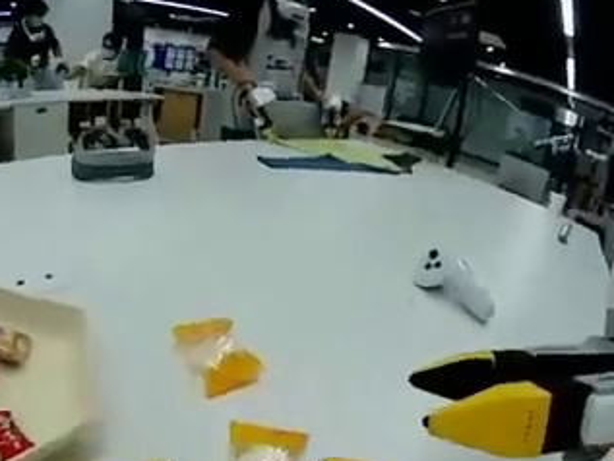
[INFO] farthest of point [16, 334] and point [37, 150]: Point [37, 150]
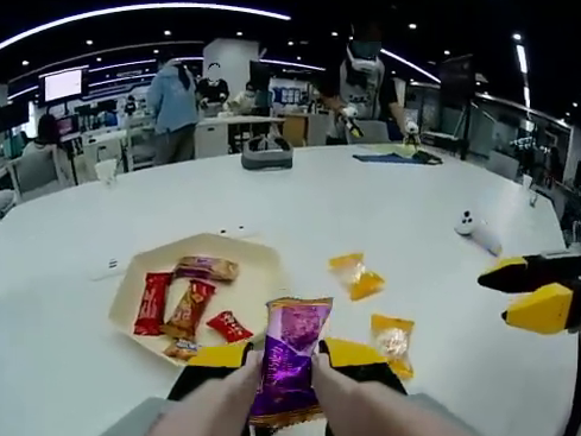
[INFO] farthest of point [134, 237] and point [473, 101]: Point [473, 101]
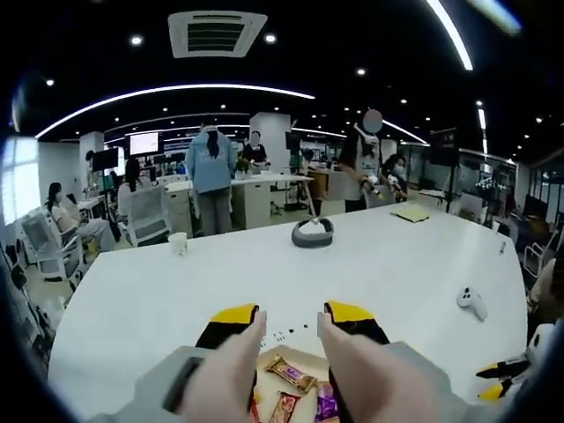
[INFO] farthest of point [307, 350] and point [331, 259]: Point [331, 259]
